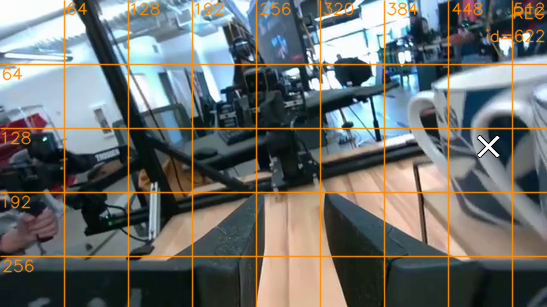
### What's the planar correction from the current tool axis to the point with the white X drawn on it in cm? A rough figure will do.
12 cm right; 0 cm up

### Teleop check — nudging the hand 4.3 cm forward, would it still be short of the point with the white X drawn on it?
yes

